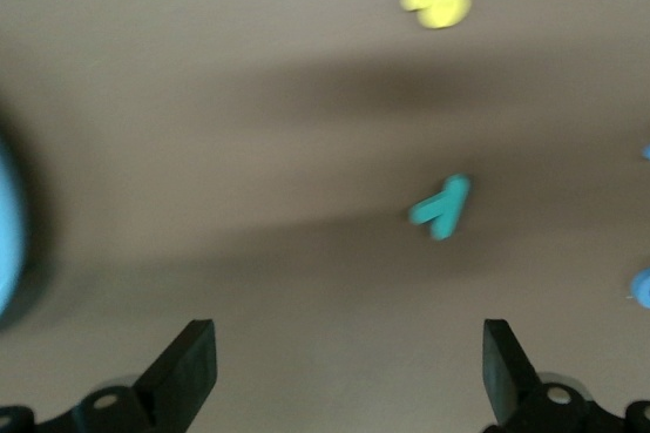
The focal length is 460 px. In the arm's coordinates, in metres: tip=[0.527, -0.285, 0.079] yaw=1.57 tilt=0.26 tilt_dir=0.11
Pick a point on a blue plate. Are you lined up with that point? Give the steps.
Blue plate: at (12, 196)
Where the gripper would land: (354, 217)
Gap right in the picture ≈ -0.155 m
Gap up in the picture ≈ 0.030 m
Picture right, in the arm's axes = (cos(yaw), sin(yaw)) = (cos(1.57), sin(1.57)) = (0.001, 1.000)
Picture up, in the arm's axes = (-sin(yaw), cos(yaw)) = (-1.000, 0.001)
Move = gap right * picture right + gap up * picture up = -0.155 * (0.001, 1.000) + 0.030 * (-1.000, 0.001) = (-0.030, -0.155) m
Target = tip + move = (0.527, -0.285) + (-0.030, -0.155) = (0.497, -0.440) m
Length of the move = sqrt((-0.030)^2 + (-0.155)^2) = 0.158 m
Lined up (within 0.02 m)? 0.158 >= 0.02, so no
